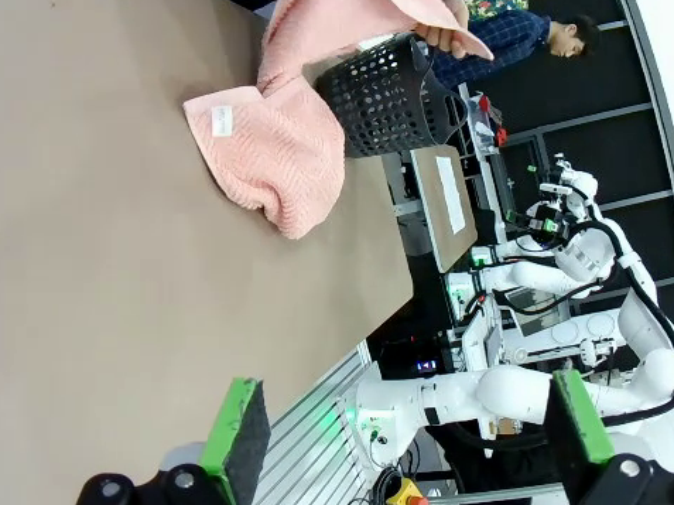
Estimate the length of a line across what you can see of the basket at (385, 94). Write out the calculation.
Real span: about 20.8 cm
Edge pixels: (369, 50), (414, 148)
Apparent span = sqrt((414 - 369)^2 + (148 - 50)^2) = 108 px
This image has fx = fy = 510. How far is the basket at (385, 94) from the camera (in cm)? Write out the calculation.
Distance from the camera = focal length * real span / apparent span = 510 * 20.8 / 108 = 98.2 cm
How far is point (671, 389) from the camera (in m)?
0.885
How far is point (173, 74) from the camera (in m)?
0.542
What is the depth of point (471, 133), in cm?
433.9
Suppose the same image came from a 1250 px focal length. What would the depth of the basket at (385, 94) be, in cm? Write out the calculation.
Distance from the camera = focal length * real span / apparent span = 1250 * 20.8 / 108 = 240.7 cm
